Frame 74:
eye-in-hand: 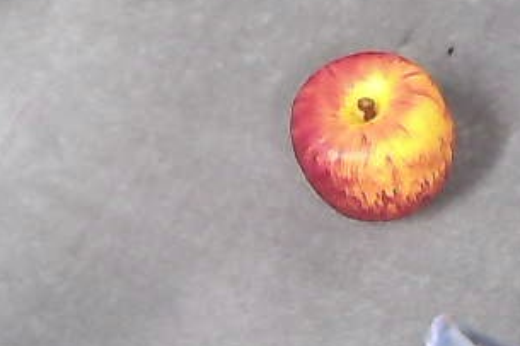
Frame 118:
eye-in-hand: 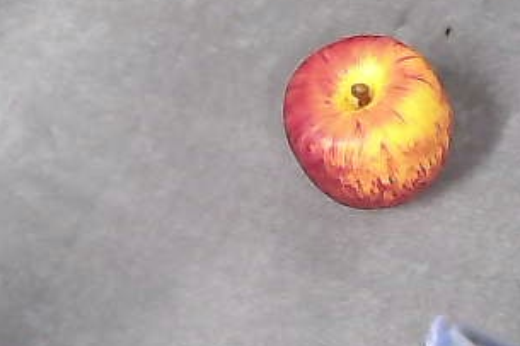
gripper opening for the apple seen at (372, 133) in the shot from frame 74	6.7 cm
